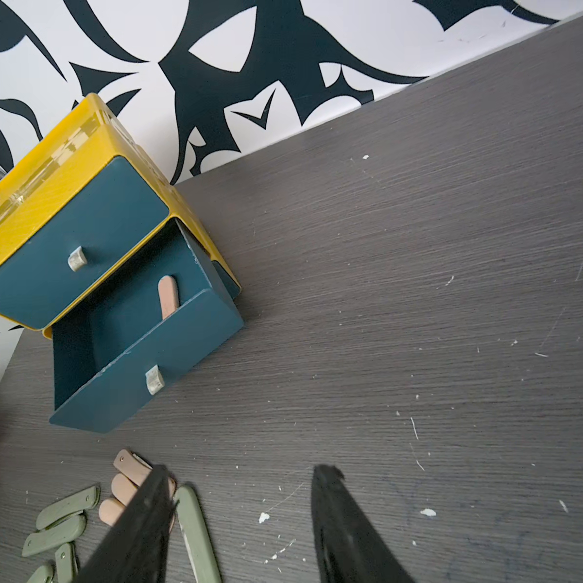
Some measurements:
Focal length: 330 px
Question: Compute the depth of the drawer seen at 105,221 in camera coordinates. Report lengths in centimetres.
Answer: Its depth is about 30 centimetres.

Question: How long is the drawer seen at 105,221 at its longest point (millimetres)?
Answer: Around 180 millimetres long.

